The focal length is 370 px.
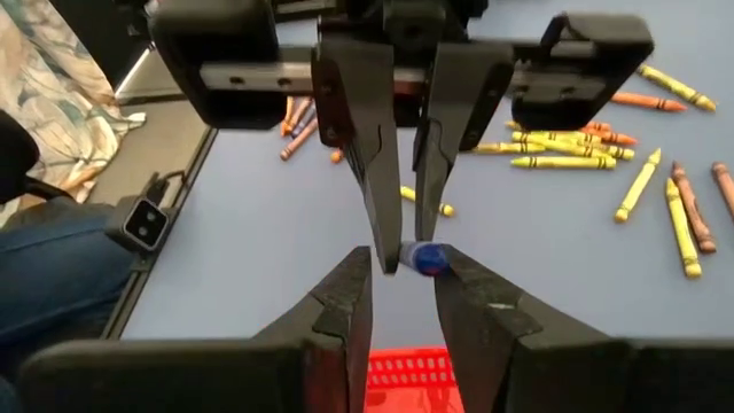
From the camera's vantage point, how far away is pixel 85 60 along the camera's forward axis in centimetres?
173.3

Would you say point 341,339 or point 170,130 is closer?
point 341,339

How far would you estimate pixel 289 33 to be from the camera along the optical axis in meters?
0.608

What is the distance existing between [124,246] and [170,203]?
0.078 metres

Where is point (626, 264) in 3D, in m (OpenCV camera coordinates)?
(0.209, 0.048, 0.295)

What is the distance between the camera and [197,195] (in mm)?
437

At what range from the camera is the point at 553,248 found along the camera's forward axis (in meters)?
0.315

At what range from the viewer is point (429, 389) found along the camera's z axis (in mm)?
270

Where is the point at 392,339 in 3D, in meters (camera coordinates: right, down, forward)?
(0.022, 0.108, 0.299)

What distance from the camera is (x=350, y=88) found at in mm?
133

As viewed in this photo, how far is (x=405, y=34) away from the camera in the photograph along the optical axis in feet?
0.464

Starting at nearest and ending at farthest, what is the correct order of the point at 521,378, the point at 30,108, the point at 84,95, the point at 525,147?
the point at 521,378
the point at 525,147
the point at 30,108
the point at 84,95

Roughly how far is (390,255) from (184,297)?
1.011 ft

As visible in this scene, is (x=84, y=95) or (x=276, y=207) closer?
(x=276, y=207)

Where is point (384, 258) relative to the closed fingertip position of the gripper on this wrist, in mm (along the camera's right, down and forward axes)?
(-4, 0, 15)

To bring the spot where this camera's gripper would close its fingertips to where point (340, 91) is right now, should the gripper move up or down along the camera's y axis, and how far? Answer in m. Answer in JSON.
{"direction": "up", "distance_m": 0.061}

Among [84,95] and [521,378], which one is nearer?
[521,378]

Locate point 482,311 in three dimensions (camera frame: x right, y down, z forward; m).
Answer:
(0.022, 0.020, 0.071)

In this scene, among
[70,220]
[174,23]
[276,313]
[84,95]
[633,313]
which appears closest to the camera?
[174,23]

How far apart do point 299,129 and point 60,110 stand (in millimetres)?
1692

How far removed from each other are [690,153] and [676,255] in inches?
4.46

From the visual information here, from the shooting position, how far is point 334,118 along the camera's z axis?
15.3 cm

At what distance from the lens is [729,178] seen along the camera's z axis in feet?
1.025

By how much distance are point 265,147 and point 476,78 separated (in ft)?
1.203

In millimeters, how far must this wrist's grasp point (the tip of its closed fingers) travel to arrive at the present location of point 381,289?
223

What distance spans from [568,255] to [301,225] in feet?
0.808

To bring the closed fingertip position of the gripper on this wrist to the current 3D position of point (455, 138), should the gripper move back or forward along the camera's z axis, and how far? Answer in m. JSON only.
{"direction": "forward", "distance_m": 0.024}
